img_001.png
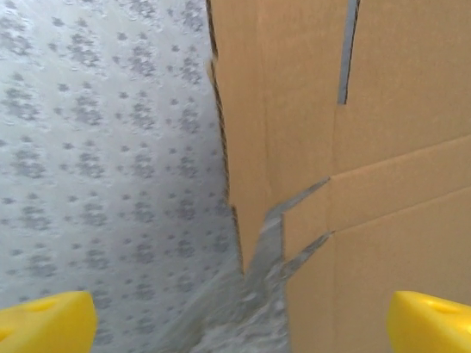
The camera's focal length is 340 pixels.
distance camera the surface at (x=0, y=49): From where the picture was taken, the surface at (x=0, y=49) is about 439 mm away.
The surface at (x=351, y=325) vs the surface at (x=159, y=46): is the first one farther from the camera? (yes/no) No
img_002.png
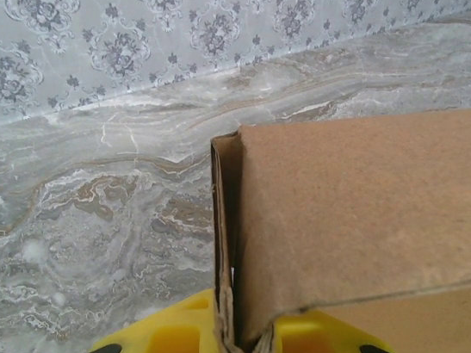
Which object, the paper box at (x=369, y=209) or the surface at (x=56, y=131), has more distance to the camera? Of the paper box at (x=369, y=209) and the surface at (x=56, y=131), the more remote from the camera is the surface at (x=56, y=131).
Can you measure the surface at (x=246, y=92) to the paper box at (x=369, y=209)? As the crow flies, the surface at (x=246, y=92) to the paper box at (x=369, y=209) is 338 mm.
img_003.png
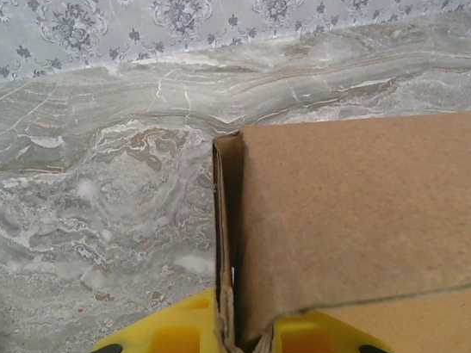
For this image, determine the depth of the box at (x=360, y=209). In this image, the depth of the box at (x=360, y=209) is roughly 75 mm.
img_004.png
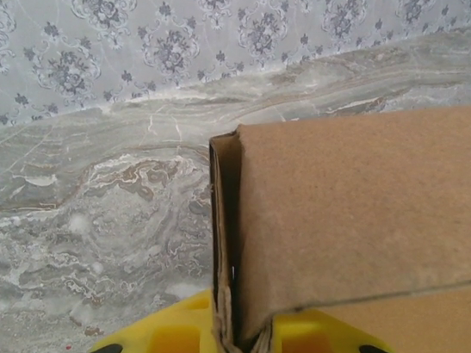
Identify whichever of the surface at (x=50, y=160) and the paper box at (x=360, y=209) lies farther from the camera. Between the surface at (x=50, y=160) and the paper box at (x=360, y=209), the more distant from the lens is the surface at (x=50, y=160).
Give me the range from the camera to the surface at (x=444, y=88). In camera coordinates, the surface at (x=444, y=88) has a depth of 378 mm.
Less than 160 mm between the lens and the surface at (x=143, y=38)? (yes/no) No
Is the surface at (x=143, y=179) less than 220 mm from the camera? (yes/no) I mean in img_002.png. No
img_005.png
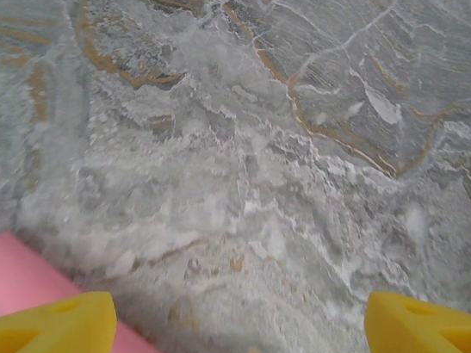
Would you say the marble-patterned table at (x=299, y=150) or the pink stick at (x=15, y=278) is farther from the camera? Of the marble-patterned table at (x=299, y=150) and the pink stick at (x=15, y=278), the more distant from the viewpoint is the marble-patterned table.
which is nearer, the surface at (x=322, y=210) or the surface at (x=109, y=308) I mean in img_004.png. Looking at the surface at (x=322, y=210) and the surface at (x=109, y=308), what sits nearer the lens is the surface at (x=322, y=210).
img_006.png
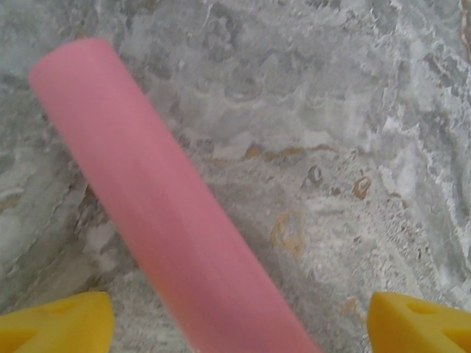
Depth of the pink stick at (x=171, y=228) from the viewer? The scene depth at the pink stick at (x=171, y=228) is 81 mm.
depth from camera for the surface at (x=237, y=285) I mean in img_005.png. The surface at (x=237, y=285) sits 161 mm from the camera.
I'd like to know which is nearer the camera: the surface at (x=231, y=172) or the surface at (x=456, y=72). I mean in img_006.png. Between the surface at (x=456, y=72) and the surface at (x=231, y=172), the nearer to the camera turns out to be the surface at (x=231, y=172).
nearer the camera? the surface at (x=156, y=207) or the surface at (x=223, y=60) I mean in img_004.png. In the depth comparison of the surface at (x=156, y=207) and the surface at (x=223, y=60), the closer one is the surface at (x=156, y=207).
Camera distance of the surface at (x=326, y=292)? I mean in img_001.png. From the lens, the surface at (x=326, y=292) is about 286 mm away.
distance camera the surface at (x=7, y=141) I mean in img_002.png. The scene depth at the surface at (x=7, y=141) is 325 mm.
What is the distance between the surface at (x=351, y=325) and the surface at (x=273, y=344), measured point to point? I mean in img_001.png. The 3D distance between the surface at (x=351, y=325) and the surface at (x=273, y=344) comes to 291 mm.
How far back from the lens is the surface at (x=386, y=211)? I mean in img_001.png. Along the camera's viewing axis, the surface at (x=386, y=211) is 261 mm out.
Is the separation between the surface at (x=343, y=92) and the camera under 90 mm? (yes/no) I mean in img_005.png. No
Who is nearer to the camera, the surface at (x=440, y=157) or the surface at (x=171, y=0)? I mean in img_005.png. Of the surface at (x=440, y=157) and the surface at (x=171, y=0), the camera is closer to the surface at (x=171, y=0).
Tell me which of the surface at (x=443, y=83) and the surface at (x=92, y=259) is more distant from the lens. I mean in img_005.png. Comparing the surface at (x=92, y=259) and the surface at (x=443, y=83), the more distant object is the surface at (x=443, y=83).
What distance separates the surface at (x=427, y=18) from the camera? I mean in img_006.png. The distance between the lens and the surface at (x=427, y=18) is 134 mm.
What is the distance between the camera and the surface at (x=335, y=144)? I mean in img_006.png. The scene depth at the surface at (x=335, y=144) is 123 mm.
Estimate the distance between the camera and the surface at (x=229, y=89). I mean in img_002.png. The z-distance from the camera to the surface at (x=229, y=89) is 393 mm.
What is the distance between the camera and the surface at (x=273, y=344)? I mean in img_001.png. In camera coordinates, the surface at (x=273, y=344) has a depth of 570 mm.
